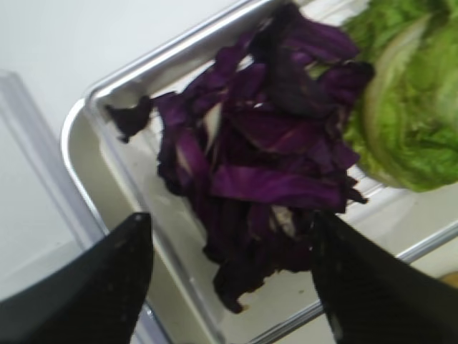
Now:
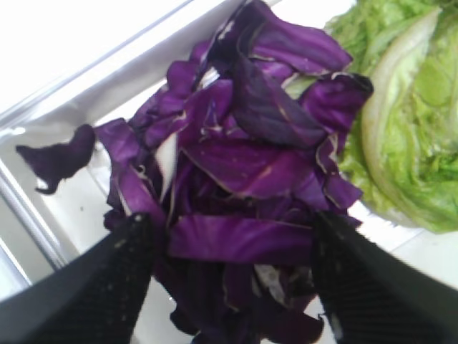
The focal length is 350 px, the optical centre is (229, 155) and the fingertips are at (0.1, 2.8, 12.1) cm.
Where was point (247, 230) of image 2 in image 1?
[271, 178]
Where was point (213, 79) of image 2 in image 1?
[250, 63]
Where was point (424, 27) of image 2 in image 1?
[417, 28]
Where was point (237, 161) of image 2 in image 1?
[265, 126]
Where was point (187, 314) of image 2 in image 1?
[218, 244]
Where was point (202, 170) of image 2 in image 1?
[239, 131]
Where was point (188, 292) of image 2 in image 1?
[220, 226]
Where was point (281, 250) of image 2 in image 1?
[295, 195]
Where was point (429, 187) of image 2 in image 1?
[411, 151]
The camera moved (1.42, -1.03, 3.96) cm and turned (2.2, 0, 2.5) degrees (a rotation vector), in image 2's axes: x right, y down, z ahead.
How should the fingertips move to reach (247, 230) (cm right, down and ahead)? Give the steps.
Match in image 1: (271, 178)
Lens distortion: small
With the camera's turn undone = (271, 178) rotated by (-2.2, 0, -2.5) degrees = (272, 190)
Shift in y = 190 - 230 = -40 px
Pixels from centre = 190 - 155 = 35 px
Depth = (focal length × move down - pixels from centre × move ahead) / shift = (350 × (-1.03) - 35 × 3.96) / (-40) = (-360.5 - 138.6) / (-40) = -499.1 / (-40) = 12.5 cm
Right of the camera = (x - centre x) × depth / focal length = (247 - 229) × 12.5 / 350 = 0.6 cm
Down from the camera = (y - centre y) × depth / focal length = (230 - 155) × 12.5 / 350 = 2.7 cm
Offset = (right, down, depth) - fingertips = (0.6, 2.7, 12.5) - (0.1, 2.8, 12.1) = (0.5, -0.1, 0.4) cm
If I closed now, would that point be between the fingertips? yes
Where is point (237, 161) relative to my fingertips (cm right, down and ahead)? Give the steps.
Match in image 1: (265, 126)
Lens distortion: small
With the camera's turn undone = (265, 126) rotated by (-2.2, 0, -2.5) degrees = (264, 138)
Shift in x = 264 - 237 = 27 px
Pixels from centre = 264 - 229 = 35 px
Depth = (focal length × move right - pixels from centre × move ahead) / shift = (350 × 1.42 - 35 × 3.96) / 27 = (497 - 138.6) / 27 = 358.4 / 27 = 13.3 cm
Right of the camera = (x - centre x) × depth / focal length = (237 - 229) × 13.3 / 350 = 0.3 cm
Down from the camera = (y - centre y) × depth / focal length = (161 - 155) × 13.3 / 350 = 0.2 cm
Offset = (right, down, depth) - fingertips = (0.3, 0.2, 13.3) - (0.1, 2.8, 12.1) = (0.2, -2.6, 1.2) cm
If I closed now, would that point be between the fingertips? no
